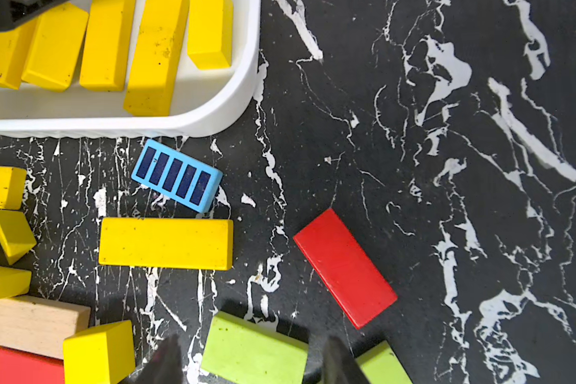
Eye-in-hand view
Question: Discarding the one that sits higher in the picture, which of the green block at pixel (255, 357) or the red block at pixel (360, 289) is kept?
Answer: the green block

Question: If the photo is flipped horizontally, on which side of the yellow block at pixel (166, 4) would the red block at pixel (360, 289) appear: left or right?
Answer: left

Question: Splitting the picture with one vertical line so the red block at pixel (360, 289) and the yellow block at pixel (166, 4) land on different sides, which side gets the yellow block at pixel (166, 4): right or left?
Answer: left

